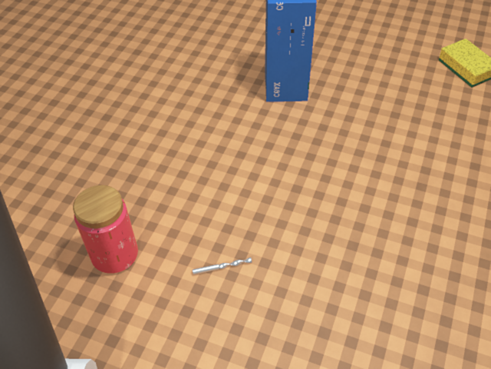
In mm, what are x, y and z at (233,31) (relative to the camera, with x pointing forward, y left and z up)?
(1196, 24, 312)

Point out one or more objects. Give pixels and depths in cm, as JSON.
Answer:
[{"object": "jar", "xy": [105, 228], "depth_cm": 75.5}, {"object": "sponge", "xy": [466, 62], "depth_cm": 107.6}]

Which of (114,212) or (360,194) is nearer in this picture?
(114,212)

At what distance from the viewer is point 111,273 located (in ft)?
2.722

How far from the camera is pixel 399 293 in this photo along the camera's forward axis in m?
0.809

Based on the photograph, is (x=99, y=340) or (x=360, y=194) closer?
(x=99, y=340)

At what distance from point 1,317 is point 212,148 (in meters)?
0.566

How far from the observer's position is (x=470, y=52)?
109.4 cm

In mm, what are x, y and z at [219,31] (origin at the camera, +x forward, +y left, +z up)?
(1199, 53, 314)

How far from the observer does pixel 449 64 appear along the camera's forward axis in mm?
1104

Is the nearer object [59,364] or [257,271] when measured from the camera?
[59,364]

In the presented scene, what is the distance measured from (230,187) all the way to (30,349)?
48.0 cm

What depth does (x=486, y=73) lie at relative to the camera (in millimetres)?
1066

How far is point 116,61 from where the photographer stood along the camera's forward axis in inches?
44.90

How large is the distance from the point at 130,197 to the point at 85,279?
0.503 ft

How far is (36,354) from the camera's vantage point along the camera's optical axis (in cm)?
51.4

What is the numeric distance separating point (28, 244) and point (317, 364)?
456 millimetres

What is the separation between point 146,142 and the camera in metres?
1.001
